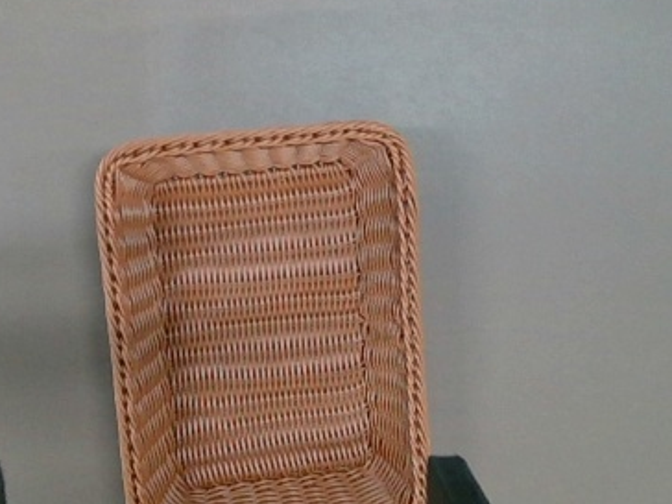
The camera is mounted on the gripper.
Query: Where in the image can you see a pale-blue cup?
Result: no pale-blue cup in this image
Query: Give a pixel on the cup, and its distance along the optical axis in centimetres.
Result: cup not found
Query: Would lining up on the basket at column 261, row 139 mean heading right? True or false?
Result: true
